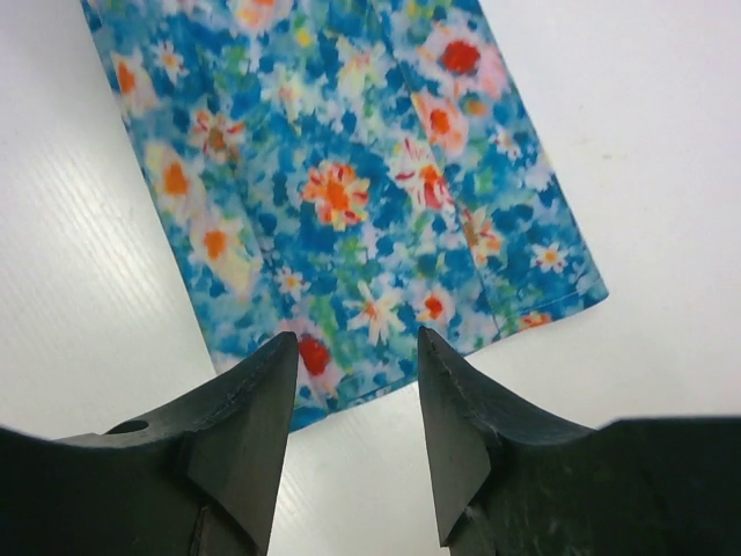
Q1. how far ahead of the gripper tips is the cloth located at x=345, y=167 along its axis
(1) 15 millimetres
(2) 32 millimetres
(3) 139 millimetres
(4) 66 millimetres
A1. (3)

